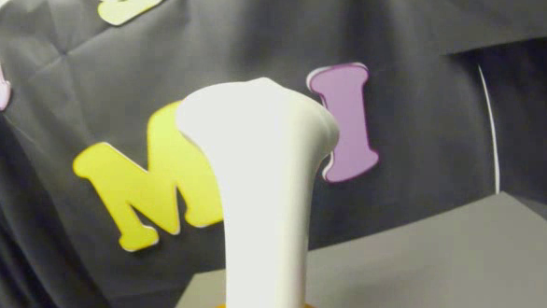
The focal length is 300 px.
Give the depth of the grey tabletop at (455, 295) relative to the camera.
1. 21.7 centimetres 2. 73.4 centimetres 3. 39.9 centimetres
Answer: 1.
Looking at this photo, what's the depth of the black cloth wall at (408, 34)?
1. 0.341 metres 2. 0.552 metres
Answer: 2.
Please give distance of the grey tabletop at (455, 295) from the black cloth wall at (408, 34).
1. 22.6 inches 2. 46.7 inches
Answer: 1.
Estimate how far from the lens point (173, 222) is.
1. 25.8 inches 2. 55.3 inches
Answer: 1.
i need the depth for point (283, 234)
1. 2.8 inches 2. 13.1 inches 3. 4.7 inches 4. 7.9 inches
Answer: 3.
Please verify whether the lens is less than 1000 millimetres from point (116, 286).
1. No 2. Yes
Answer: 2.
